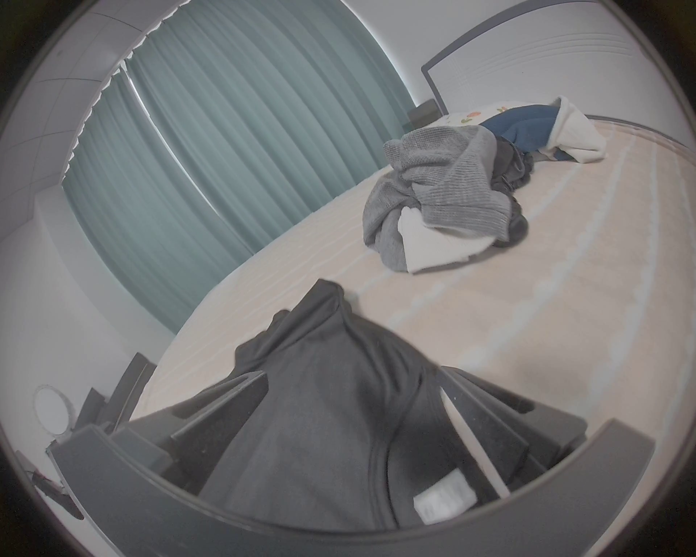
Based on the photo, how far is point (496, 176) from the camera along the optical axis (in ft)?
0.673

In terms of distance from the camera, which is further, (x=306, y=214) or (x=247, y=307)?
(x=306, y=214)

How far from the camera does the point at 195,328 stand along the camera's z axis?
0.671 m

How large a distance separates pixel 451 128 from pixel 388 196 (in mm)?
133

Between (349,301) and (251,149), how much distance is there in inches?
55.00

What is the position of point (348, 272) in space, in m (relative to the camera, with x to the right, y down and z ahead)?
(0.003, -0.009, 0.298)

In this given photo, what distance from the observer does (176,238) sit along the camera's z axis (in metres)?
1.269

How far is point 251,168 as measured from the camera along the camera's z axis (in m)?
1.118

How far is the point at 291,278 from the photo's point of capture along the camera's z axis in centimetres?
42.7

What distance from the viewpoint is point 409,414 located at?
10.7 cm

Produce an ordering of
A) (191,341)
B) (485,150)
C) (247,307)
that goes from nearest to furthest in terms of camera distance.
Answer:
(485,150)
(247,307)
(191,341)

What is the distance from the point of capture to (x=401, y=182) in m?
0.250

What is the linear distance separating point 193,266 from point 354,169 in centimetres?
162.4

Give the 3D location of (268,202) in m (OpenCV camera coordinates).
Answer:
(-0.582, -0.557, 1.260)

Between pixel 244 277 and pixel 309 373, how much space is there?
0.775m

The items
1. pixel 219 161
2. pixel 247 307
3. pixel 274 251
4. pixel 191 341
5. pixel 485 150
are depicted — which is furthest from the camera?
pixel 219 161

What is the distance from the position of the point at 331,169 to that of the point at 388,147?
3.731ft

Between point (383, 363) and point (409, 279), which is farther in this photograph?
point (409, 279)

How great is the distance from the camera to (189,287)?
152.9 cm

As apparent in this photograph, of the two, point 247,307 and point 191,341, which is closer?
point 247,307

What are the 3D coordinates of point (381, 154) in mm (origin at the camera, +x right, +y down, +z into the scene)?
(252, -908, 1216)

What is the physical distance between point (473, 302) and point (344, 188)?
133.6 cm

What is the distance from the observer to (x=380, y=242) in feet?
0.864
